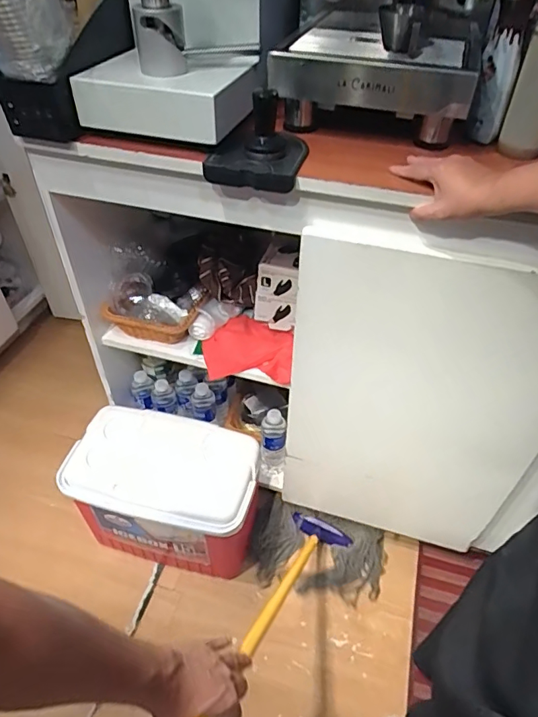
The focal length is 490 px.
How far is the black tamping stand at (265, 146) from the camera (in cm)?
66.2
